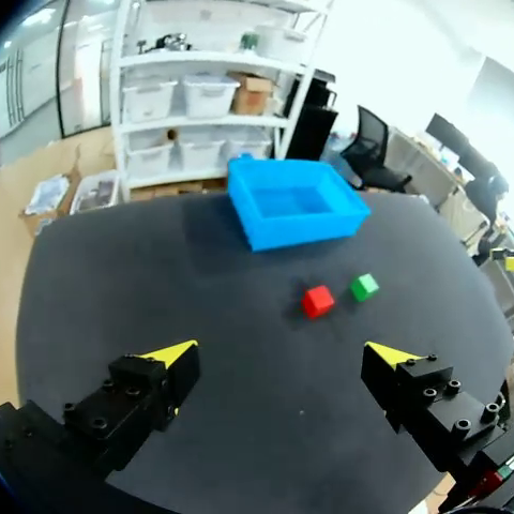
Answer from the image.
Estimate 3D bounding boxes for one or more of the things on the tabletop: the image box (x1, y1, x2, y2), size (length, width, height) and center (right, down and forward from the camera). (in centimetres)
- red cube: [302, 286, 335, 318], [3.4, 3.3, 2.7], [8.3, 6.4, 30.3] cm
- green cube: [350, 274, 379, 302], [3.5, 3.0, 2.7], [17.2, 5.3, 33.4] cm

